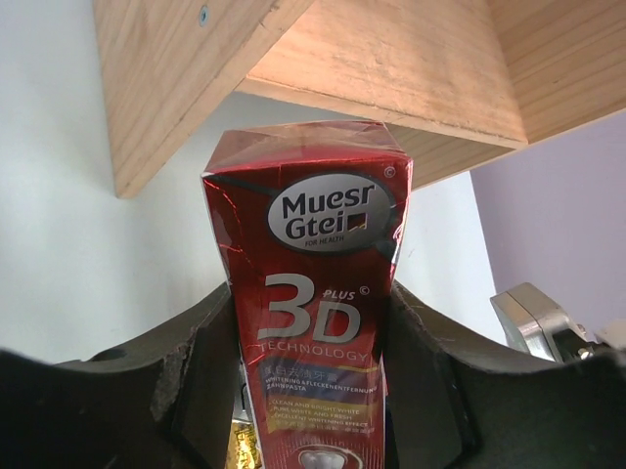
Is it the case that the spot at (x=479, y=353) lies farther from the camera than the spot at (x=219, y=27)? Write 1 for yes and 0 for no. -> 0
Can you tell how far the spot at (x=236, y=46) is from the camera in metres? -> 0.176 m
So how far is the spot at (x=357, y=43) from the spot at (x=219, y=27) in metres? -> 0.112 m
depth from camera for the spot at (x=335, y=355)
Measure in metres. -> 0.127 m
